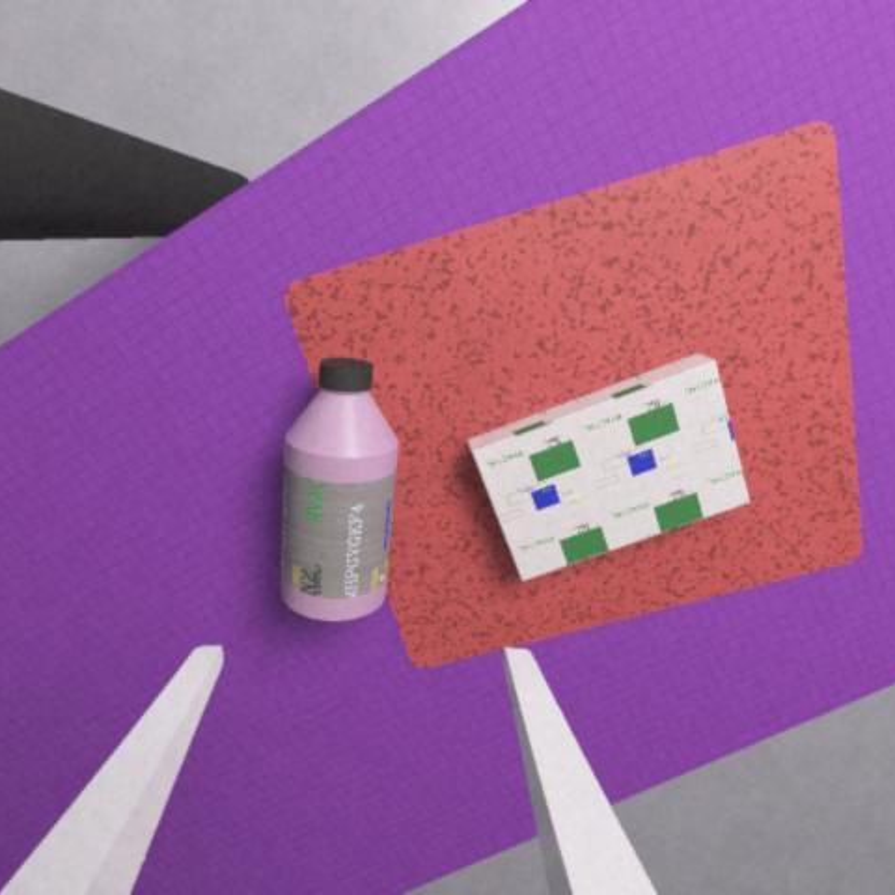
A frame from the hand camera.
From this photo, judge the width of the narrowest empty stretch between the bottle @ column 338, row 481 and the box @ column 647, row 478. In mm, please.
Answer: 45 mm
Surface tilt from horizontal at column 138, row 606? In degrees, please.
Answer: 0°
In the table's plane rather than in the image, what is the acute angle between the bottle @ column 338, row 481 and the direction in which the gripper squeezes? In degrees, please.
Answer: 85°
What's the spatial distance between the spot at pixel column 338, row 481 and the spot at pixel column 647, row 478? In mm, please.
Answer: 188 mm
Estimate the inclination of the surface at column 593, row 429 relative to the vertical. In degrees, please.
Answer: 90°
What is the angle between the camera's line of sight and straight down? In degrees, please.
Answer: 19°
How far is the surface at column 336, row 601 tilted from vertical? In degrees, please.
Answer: 82°
